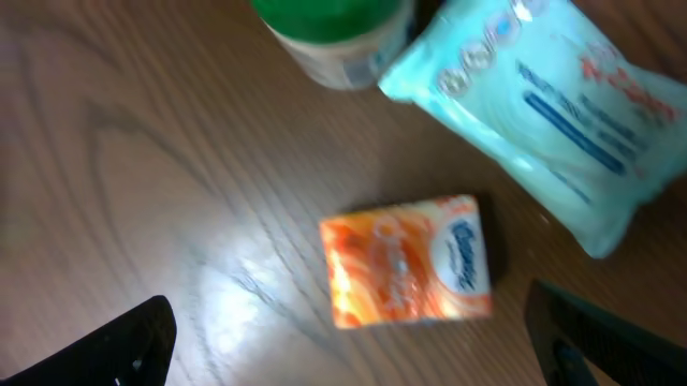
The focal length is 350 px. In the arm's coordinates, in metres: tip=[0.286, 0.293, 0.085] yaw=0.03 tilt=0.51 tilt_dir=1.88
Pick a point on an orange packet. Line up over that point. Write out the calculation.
Orange packet: at (407, 272)
Going straight down, the gripper lands at: (362, 276)
Error right in the image: about 0.020 m
Error up in the image: about 0.002 m
Image right, in the arm's axes = (cos(yaw), sin(yaw)) = (cos(0.03), sin(0.03)) = (1.000, 0.030)
Image up, in the arm's axes = (-sin(yaw), cos(yaw)) = (-0.030, 1.000)
Move = error right * image right + error up * image up = 0.020 * (1.000, 0.030) + 0.002 * (-0.030, 1.000) = (0.020, 0.003) m
New position = tip + move = (0.286, 0.293) + (0.020, 0.003) = (0.306, 0.296) m
Distance to move = sqrt(0.020^2 + 0.003^2) = 0.02022 m
Lined up before the move (within 0.02 m)? 0.02022 >= 0.02, so no
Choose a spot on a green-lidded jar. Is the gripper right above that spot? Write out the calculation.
Green-lidded jar: at (334, 31)
Going straight down, the gripper lands at: (362, 276)
Error right in the image: about -0.005 m
Error up in the image: about 0.090 m
Image right, in the arm's axes = (cos(yaw), sin(yaw)) = (cos(0.03), sin(0.03)) = (1.000, 0.030)
Image up, in the arm's axes = (-sin(yaw), cos(yaw)) = (-0.030, 1.000)
Move = error right * image right + error up * image up = -0.005 * (1.000, 0.030) + 0.090 * (-0.030, 1.000) = (-0.008, 0.090) m
New position = tip + move = (0.286, 0.293) + (-0.008, 0.090) = (0.278, 0.383) m
Distance to move = sqrt((-0.008)^2 + 0.090^2) = 0.090 m
Lined up (within 0.02 m)? 0.090 >= 0.02, so no
